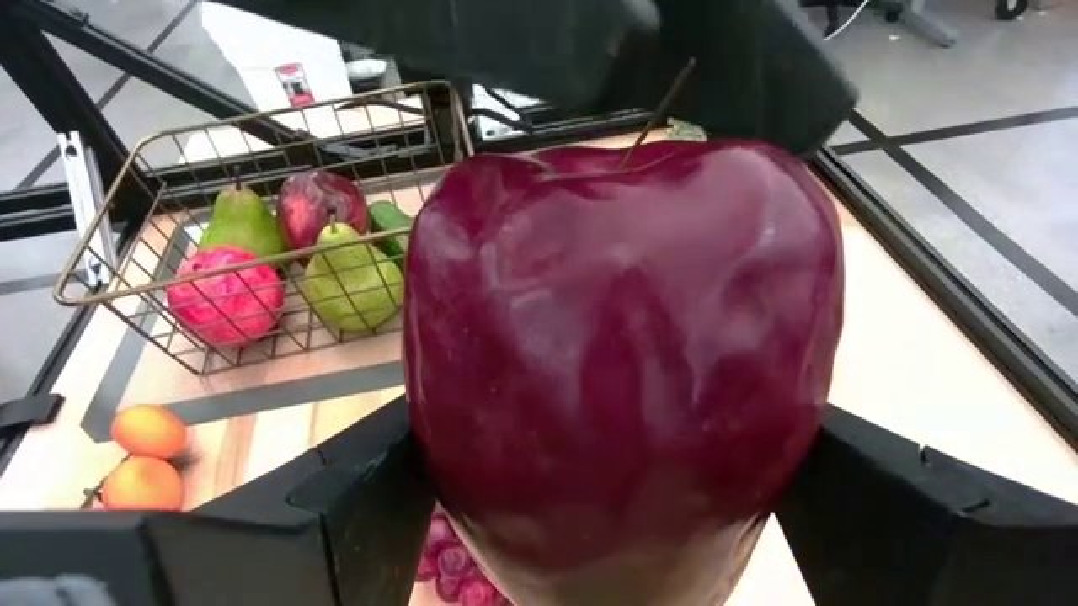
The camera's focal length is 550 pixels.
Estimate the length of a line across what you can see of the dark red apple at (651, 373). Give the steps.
Actual size ≈ 5.5 cm
Opposite edges: (406, 373), (831, 373)
Size in pixels = 831 - 406 = 425 px
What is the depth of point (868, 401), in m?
0.370
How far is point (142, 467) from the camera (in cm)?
34.6
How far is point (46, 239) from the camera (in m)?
0.618
